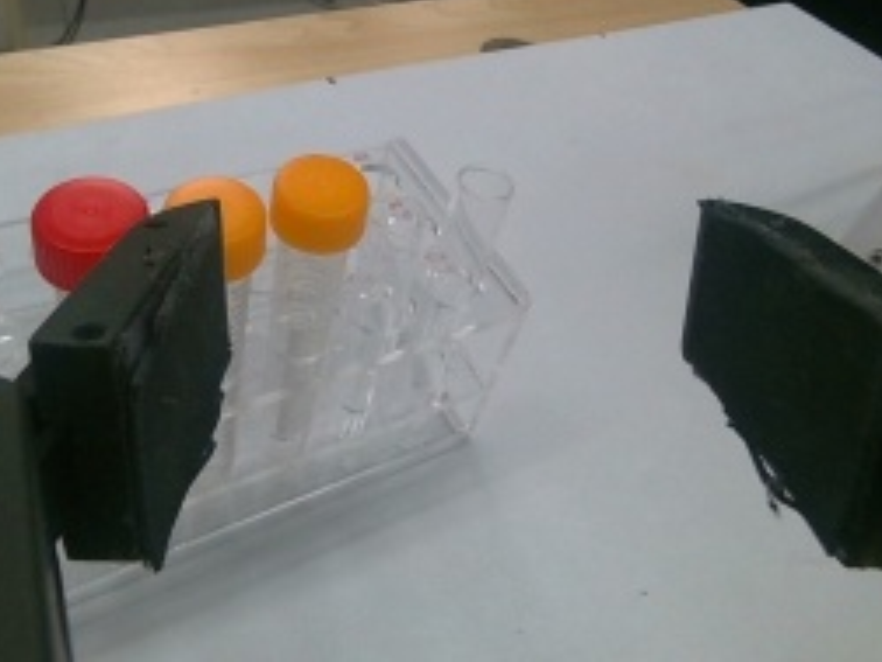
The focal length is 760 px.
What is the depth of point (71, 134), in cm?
34.8
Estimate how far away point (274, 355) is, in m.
0.190
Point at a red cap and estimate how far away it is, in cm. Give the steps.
Pixel: (89, 211)
Opposite edges: (36, 262), (118, 181)
Size in pixels = sqrt((118 - 36)**2 + (262 - 181)**2) = 115 px
True size ~ 2.1 cm
Distance from the camera = focal length * true size / size in pixels = 760 * 2.1 / 115 = 13.9 cm
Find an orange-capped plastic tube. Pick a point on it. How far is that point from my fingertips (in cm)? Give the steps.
Where the fingertips would meet: at (448, 255), depth ~ 11.2 cm
Orange-capped plastic tube: at (323, 194), depth ~ 16.0 cm
Forward = object depth - fingertip depth = 16.0 - 11.2 = 4.8 cm
Right of the fingertips ~ -2.2 cm
Down from the fingertips ~ -1.2 cm
Total distance = sqrt(forward**2 + right**2 + down**2) = sqrt(4.8**2 + (-2.2)**2 + (-1.2)**2) = 5.4 cm
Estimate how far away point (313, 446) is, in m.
0.230
